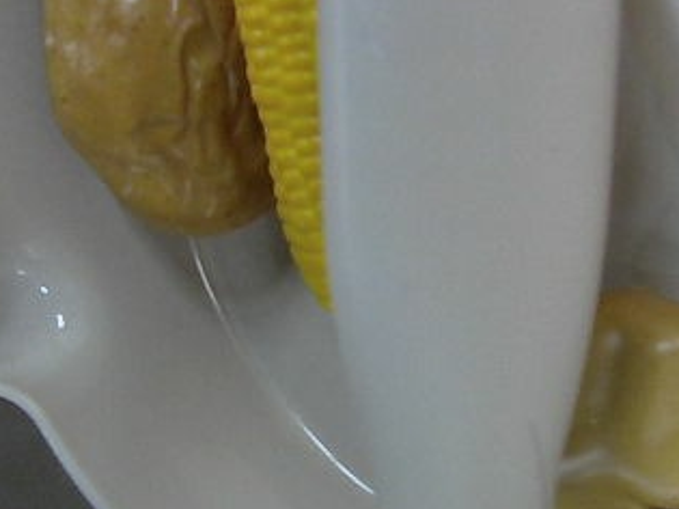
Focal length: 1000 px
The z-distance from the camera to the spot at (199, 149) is twenty-two centimetres.
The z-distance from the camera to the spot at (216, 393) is twenty-seven centimetres.
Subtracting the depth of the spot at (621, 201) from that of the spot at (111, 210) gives five centimetres.
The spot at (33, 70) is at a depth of twenty-four centimetres.
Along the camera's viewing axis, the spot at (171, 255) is twenty-seven centimetres out.
